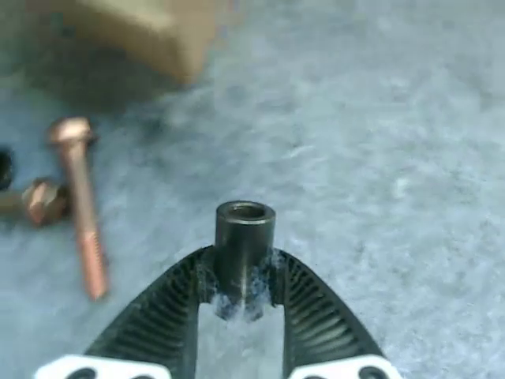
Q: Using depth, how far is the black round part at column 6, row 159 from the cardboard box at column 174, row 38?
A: 95 millimeters
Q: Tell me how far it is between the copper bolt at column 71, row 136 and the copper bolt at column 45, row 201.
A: 29 millimeters
